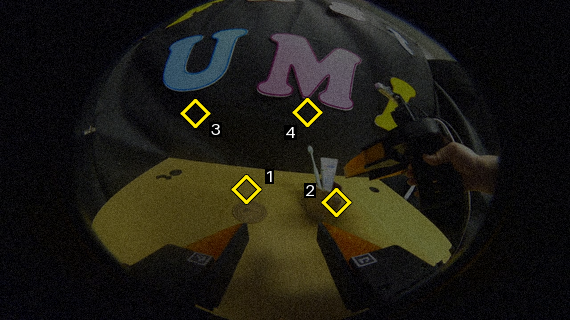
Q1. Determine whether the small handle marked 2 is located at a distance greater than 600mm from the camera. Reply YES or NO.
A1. NO

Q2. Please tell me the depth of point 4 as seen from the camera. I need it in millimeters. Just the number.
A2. 480

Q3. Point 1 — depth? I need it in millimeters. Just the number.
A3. 442

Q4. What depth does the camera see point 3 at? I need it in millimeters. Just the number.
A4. 426

